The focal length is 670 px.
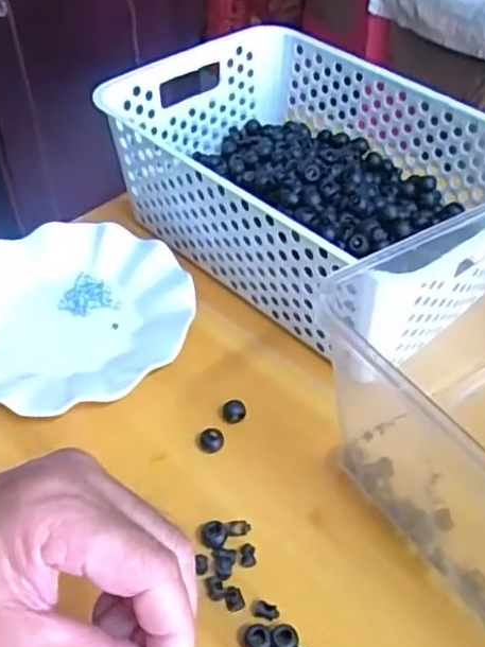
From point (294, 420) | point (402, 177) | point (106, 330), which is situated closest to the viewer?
point (294, 420)

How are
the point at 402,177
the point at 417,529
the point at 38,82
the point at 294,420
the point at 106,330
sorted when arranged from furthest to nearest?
1. the point at 38,82
2. the point at 402,177
3. the point at 106,330
4. the point at 294,420
5. the point at 417,529

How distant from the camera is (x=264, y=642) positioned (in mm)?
332

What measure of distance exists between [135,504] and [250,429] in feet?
0.649

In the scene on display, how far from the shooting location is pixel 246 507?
39.4 cm

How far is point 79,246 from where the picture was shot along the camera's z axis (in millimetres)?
543

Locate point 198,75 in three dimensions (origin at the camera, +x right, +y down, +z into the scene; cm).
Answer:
(-3.7, -21.1, 58.7)

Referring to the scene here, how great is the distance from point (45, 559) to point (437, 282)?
28.8 cm

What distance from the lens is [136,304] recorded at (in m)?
0.514

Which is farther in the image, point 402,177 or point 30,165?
point 30,165

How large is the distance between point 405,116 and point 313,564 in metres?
0.367

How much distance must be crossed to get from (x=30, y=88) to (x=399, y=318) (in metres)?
0.694

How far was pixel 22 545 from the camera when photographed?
0.708 feet

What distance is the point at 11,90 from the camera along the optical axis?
899 mm

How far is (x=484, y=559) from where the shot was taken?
374 mm

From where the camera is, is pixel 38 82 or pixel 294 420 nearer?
pixel 294 420

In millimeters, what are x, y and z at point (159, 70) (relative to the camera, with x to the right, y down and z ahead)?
(-66, -203, 555)

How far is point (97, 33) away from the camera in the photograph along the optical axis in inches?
36.03

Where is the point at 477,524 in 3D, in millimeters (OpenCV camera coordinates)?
(142, 121, 391)

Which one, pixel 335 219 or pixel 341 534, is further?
pixel 335 219

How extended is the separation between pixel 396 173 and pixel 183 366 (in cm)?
24.9

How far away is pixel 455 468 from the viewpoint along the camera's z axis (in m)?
0.420

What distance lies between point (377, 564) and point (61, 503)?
0.730 ft
